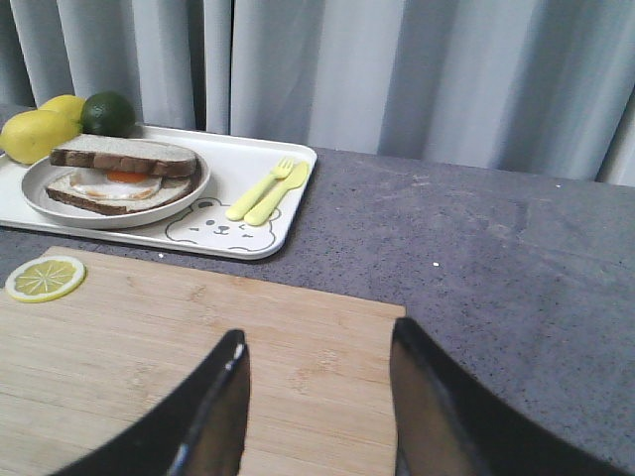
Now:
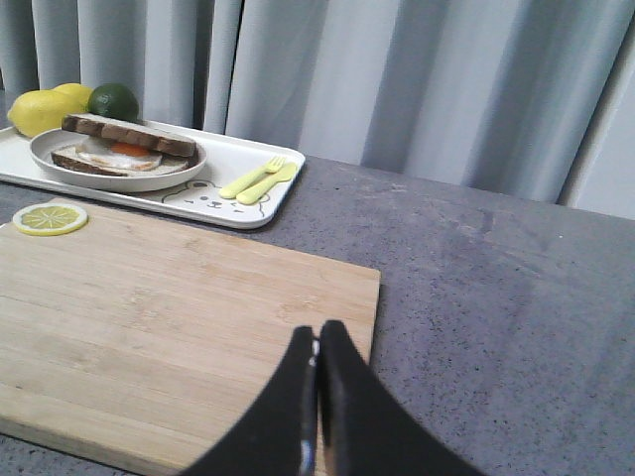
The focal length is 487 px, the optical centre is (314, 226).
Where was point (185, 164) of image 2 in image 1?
[187, 184]
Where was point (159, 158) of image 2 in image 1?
[158, 181]
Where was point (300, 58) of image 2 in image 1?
[302, 40]
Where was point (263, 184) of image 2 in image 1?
[273, 196]
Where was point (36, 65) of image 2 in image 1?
[26, 71]
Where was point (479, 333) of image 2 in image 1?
[519, 376]
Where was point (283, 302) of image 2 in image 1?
[298, 366]
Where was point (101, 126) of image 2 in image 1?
[92, 156]
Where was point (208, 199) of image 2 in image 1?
[215, 223]
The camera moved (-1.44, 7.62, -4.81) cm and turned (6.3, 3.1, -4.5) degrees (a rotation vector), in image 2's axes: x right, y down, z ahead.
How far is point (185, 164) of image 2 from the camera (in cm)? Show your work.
Same point in image 1: (187, 184)
Lens distortion: small
Corrected for the turn = (187, 184) rotated by (-6.3, -3.1, 4.5) degrees = (161, 226)
Disparity in y = 226 - 164 = 62 px
Pixels from centre = 226 - 226 = 0 px
Depth = (focal length * move down - pixels from centre * move ahead) / disparity = (487 * 7.62 - 0 * (-4.81)) / 62 = (3710.94 - 0) / 62 = 3710.94 / 62 = 59.9 cm
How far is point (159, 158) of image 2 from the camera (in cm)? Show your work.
Same point in image 1: (158, 181)
Lens distortion: small
Corrected for the turn = (158, 181) rotated by (-6.3, -3.1, 4.5) degrees = (131, 221)
Disparity in y = 221 - 158 = 63 px
Pixels from centre = 221 - 226 = -5 px
Depth = (focal length * move down - pixels from centre * move ahead) / disparity = (487 * 7.62 - (-5) * (-4.81)) / 63 = (3710.94 - 24.05) / 63 = 3686.89 / 63 = 58.5 cm
